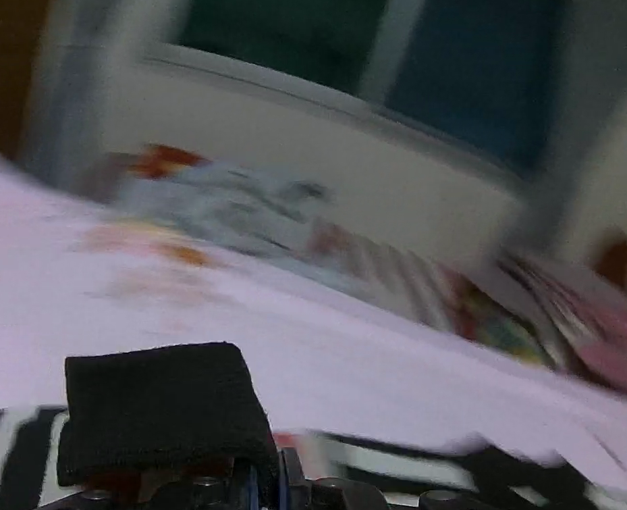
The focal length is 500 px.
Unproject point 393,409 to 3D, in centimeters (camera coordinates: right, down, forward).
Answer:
(6.5, 12.0, 38.1)

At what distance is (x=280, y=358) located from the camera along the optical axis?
1.274 feet

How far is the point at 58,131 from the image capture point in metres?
1.627

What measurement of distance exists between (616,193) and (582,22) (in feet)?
2.497

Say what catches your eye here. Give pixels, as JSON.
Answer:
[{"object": "black band", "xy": [163, 418]}]

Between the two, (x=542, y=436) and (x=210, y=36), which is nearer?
(x=542, y=436)

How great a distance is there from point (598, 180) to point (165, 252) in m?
2.047

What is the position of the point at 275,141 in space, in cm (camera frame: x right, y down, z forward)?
(-13.6, -43.1, 186.6)

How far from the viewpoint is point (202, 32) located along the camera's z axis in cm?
177.1

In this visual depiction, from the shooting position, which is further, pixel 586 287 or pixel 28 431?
pixel 586 287

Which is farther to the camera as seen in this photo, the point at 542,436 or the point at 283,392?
the point at 542,436

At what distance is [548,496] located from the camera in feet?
1.110

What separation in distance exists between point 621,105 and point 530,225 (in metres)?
0.694

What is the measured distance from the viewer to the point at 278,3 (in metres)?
1.761

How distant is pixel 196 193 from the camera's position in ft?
4.116

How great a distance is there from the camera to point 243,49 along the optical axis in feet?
5.945

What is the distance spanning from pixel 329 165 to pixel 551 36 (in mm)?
1128

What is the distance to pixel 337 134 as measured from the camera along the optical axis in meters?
1.888
